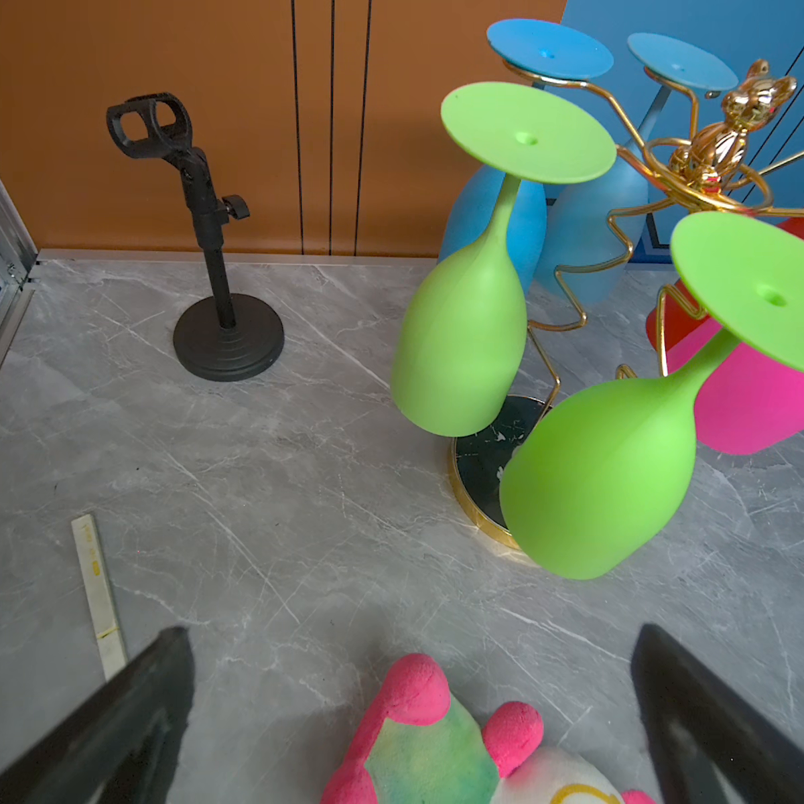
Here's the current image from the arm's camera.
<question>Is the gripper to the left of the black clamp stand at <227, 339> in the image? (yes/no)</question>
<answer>no</answer>
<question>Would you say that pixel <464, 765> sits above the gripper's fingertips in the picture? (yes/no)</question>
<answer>no</answer>
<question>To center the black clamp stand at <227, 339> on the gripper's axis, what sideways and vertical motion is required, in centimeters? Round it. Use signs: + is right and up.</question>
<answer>(-19, -7)</answer>
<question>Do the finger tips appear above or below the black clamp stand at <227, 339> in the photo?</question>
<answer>below</answer>
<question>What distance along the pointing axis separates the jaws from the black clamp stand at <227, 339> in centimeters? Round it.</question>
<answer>38</answer>
